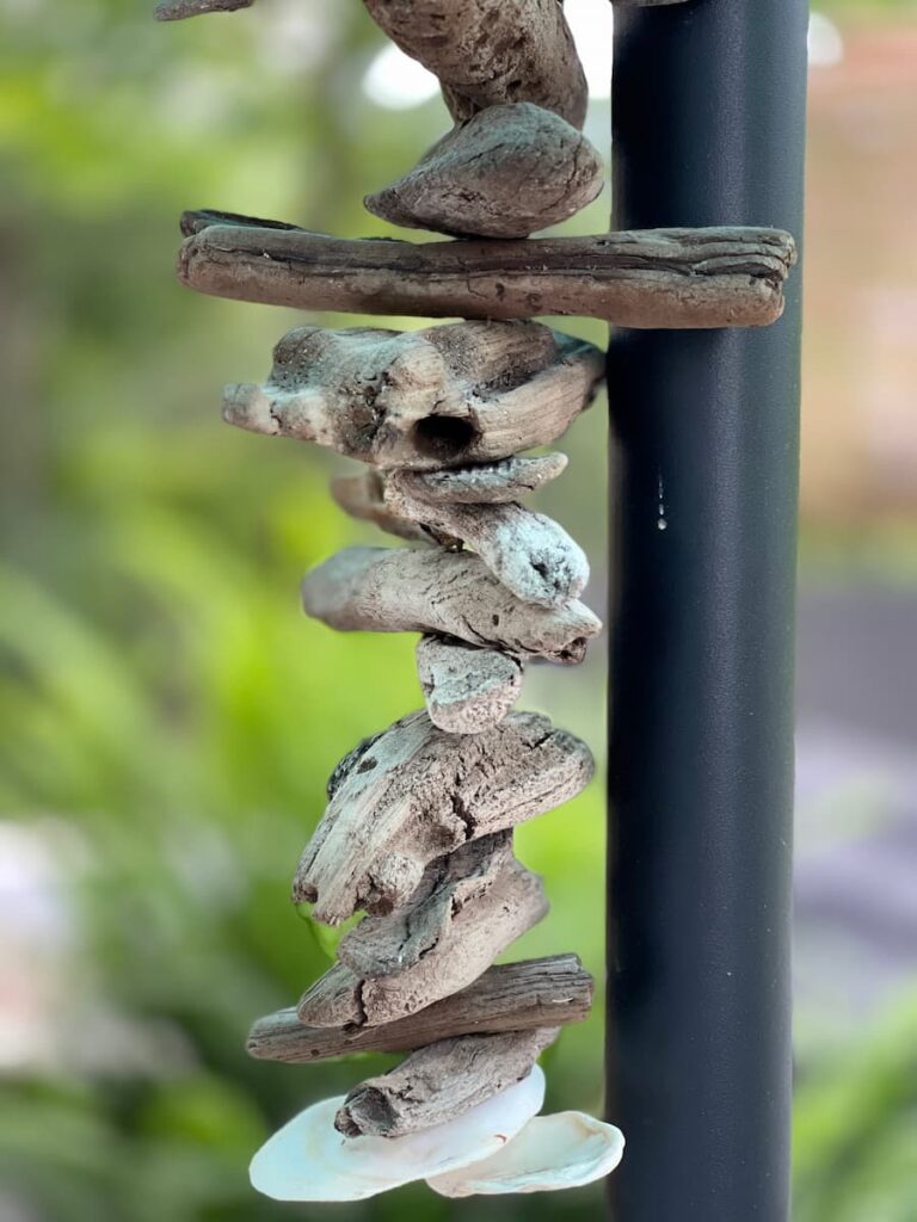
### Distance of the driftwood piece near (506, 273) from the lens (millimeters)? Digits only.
414

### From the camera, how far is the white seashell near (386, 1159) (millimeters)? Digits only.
426

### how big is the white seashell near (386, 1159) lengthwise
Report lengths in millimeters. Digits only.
62

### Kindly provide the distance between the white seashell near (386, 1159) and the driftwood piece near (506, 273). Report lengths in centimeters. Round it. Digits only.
18

